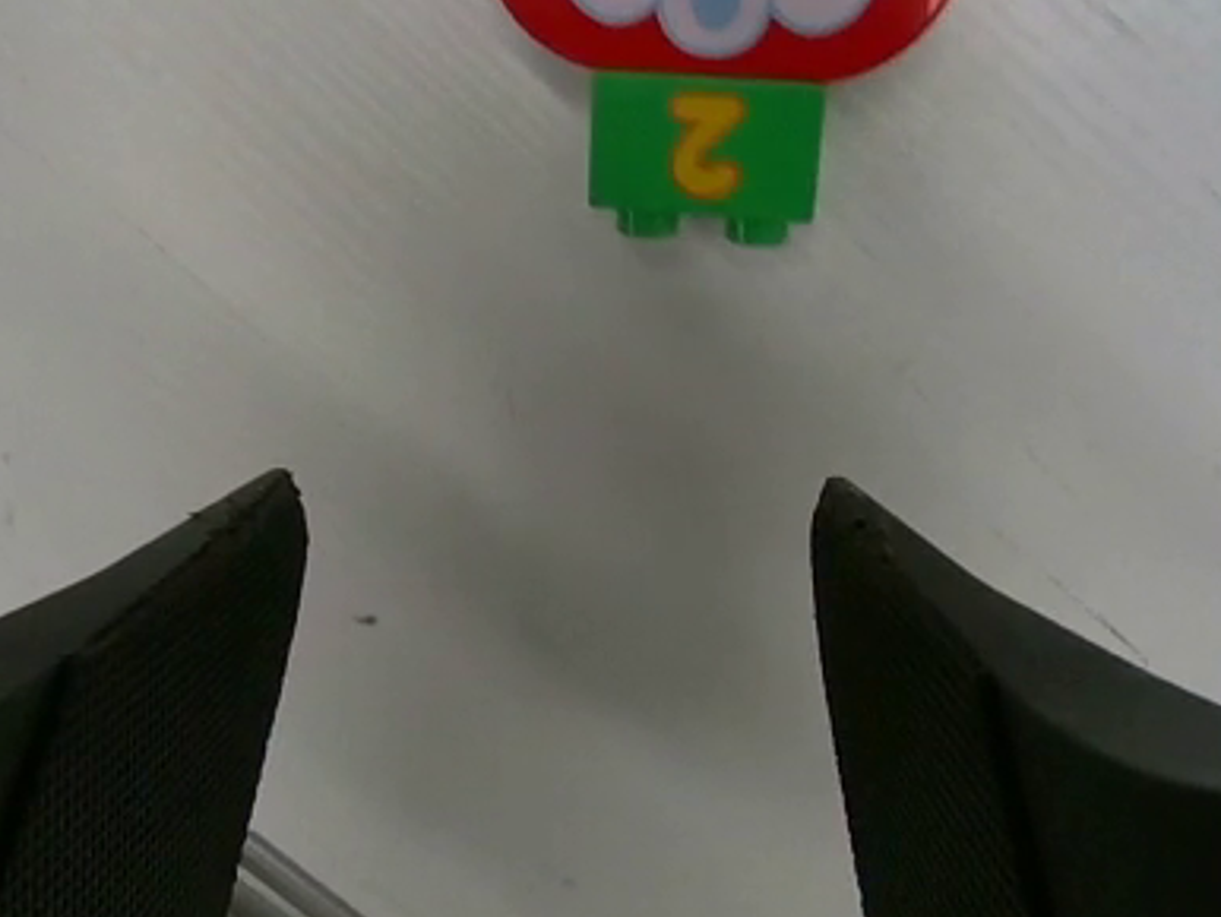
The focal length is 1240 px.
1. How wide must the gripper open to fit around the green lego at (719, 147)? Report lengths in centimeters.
1.8 cm
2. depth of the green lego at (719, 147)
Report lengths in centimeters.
16.9 cm
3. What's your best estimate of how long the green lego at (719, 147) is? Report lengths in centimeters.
3.1 cm
